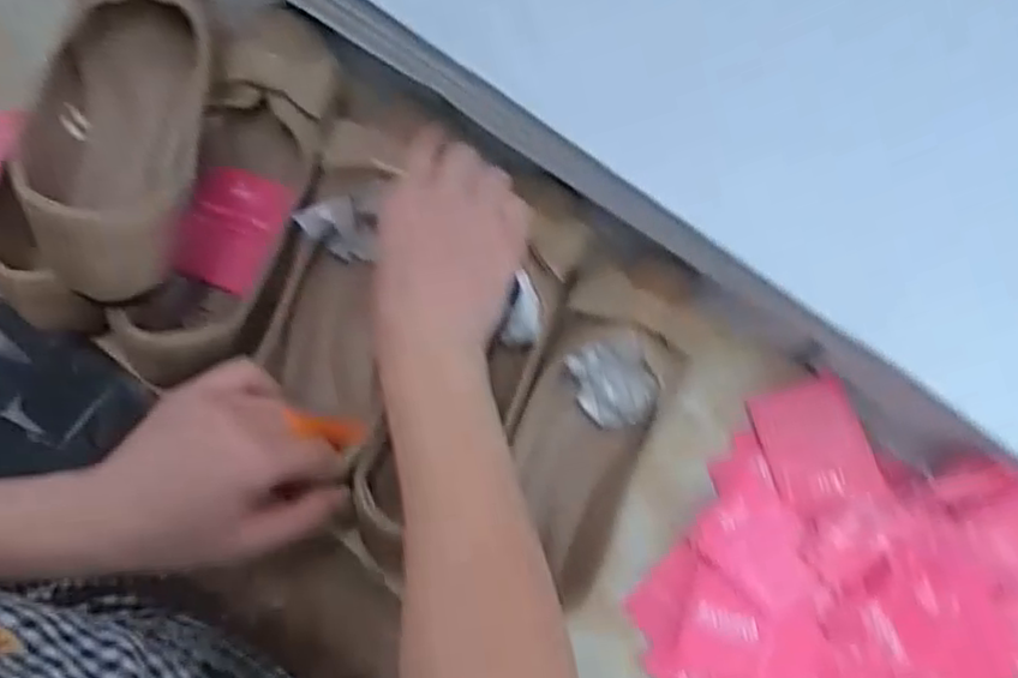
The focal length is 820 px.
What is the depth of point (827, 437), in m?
0.48
